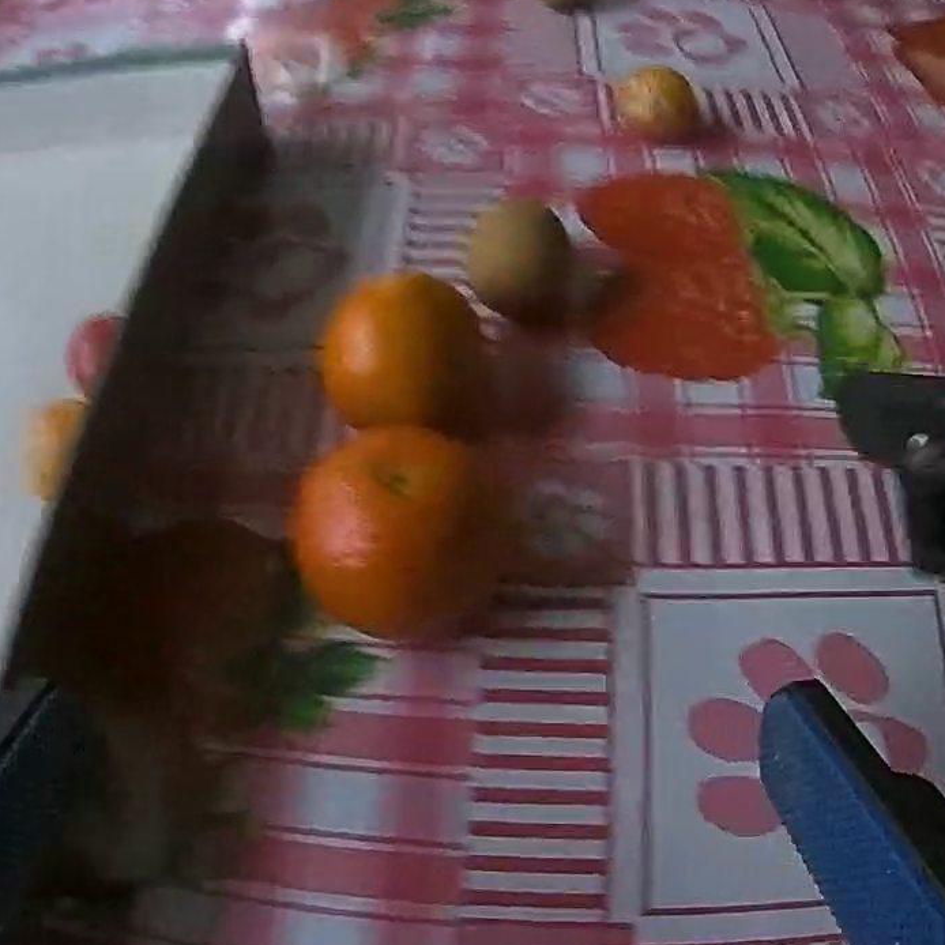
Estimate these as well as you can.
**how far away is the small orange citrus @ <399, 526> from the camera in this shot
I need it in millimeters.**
139 millimeters.

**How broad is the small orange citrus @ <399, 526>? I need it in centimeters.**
3.8 centimeters.

